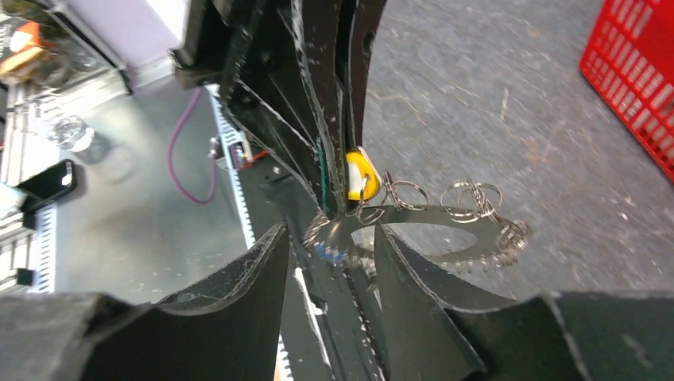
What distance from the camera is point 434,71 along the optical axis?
612 millimetres

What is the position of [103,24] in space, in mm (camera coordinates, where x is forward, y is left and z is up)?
(659, 451, 326)

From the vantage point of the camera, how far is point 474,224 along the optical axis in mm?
182

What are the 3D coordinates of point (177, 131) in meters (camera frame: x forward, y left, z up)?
(0.662, 0.307, 0.117)

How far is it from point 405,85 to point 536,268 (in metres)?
0.362

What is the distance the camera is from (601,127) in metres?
0.513

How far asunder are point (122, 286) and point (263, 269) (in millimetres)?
572

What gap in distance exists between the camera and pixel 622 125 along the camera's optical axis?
1.666 feet

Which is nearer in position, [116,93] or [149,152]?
[149,152]

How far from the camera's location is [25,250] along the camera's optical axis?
610 millimetres

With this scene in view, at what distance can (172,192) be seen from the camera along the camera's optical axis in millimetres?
605

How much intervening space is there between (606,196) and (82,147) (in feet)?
2.994

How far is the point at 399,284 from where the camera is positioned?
3.64 inches

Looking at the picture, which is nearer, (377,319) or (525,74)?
(377,319)

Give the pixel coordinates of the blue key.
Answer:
(323, 252)

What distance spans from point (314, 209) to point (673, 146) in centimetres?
48.7

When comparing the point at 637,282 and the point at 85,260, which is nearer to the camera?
the point at 637,282

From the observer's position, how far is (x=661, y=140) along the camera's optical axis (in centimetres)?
44.7
